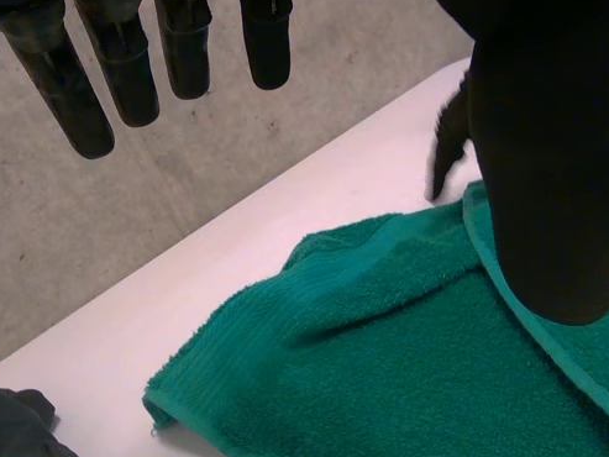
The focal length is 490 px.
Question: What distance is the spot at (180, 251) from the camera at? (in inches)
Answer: 26.5 inches.

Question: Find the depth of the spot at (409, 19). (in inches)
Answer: 37.3 inches.

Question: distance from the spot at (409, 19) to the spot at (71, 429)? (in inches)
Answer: 35.0 inches.

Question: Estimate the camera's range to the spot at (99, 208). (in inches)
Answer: 26.0 inches.

